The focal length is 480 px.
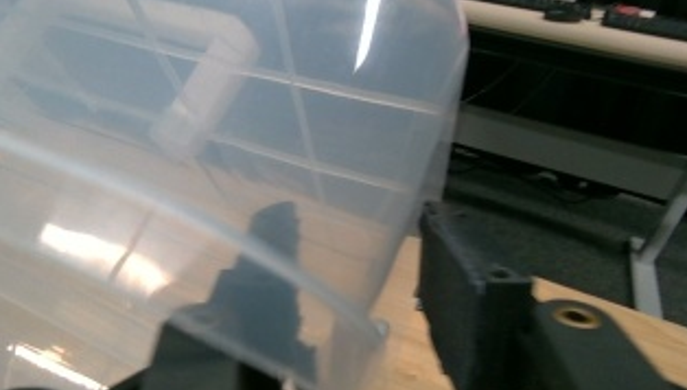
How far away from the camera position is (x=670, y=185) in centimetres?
152.8

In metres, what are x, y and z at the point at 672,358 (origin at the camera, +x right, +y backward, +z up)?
(0.284, -0.421, -0.141)

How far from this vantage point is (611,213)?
1.949 metres

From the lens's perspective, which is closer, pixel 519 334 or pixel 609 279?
pixel 519 334

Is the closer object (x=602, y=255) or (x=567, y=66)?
(x=567, y=66)

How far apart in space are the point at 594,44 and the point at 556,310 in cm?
111.8

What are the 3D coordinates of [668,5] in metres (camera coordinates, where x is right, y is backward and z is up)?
(0.887, -1.355, 0.518)

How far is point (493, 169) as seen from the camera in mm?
2150

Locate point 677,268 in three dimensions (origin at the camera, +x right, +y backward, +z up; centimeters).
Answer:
(115.1, -169.0, -25.4)

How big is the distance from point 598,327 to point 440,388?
320 millimetres

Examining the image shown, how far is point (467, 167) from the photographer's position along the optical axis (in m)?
2.136

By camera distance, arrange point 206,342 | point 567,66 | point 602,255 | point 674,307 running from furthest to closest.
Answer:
point 602,255 > point 674,307 > point 567,66 > point 206,342

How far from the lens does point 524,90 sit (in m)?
1.788

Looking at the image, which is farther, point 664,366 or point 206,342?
point 664,366

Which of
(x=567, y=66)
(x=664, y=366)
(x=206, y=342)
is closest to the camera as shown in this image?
(x=206, y=342)

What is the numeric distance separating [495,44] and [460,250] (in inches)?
42.61

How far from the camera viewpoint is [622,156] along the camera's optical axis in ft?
5.093

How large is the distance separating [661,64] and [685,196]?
2.378ft

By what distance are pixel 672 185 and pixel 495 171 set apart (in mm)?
711

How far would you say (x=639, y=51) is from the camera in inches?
39.85

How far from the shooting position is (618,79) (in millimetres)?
997

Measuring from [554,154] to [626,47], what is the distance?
2.089ft

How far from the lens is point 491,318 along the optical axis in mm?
70
